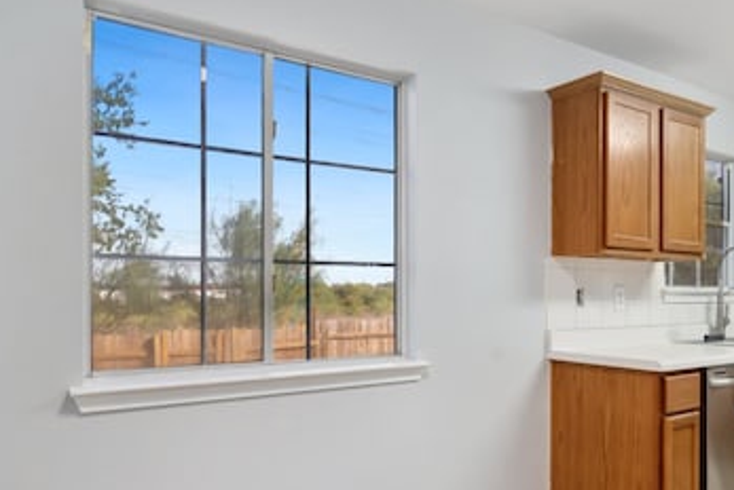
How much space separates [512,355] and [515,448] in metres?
0.43

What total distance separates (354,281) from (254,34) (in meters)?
0.96

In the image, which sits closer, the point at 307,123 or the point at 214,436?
the point at 214,436

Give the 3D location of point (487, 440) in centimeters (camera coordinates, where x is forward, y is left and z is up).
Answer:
(278, -54, -87)

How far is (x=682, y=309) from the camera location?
11.7ft

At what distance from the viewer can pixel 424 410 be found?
2.62m

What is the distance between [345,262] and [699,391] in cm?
159

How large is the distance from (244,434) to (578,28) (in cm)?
234

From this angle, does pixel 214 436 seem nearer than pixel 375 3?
Yes

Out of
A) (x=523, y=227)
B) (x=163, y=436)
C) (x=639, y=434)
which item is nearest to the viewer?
(x=163, y=436)

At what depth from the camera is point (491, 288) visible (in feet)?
9.36

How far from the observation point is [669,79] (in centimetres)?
363

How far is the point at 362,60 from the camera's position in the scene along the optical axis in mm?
2615

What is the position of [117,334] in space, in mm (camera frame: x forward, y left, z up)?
(2190, 782, -296)

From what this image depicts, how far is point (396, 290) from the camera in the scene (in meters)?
2.72

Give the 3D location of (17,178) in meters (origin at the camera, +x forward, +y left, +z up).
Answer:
(2.02, 0.97, 0.18)

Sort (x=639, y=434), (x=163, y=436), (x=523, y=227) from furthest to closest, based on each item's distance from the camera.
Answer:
(x=523, y=227), (x=639, y=434), (x=163, y=436)

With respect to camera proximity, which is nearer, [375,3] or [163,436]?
[163,436]

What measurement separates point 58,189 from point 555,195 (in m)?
2.05

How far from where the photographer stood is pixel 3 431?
1.92 meters

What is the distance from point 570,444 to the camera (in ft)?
9.43

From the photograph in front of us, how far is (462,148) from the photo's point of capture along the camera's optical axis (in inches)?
111

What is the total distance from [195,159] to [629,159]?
184 centimetres
